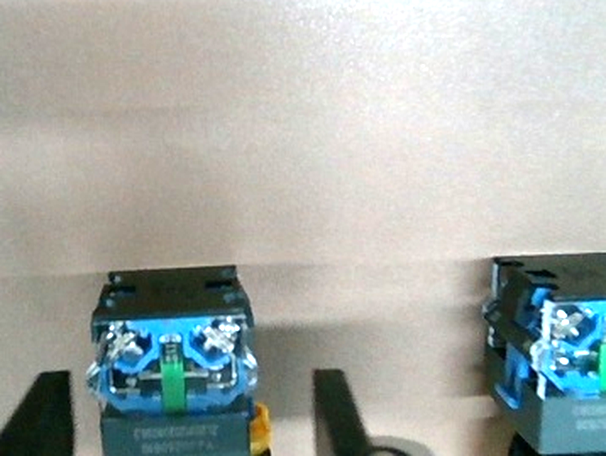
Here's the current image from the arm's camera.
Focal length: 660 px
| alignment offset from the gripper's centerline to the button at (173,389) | Left by 0.1 inches / up by 0.6 inches |
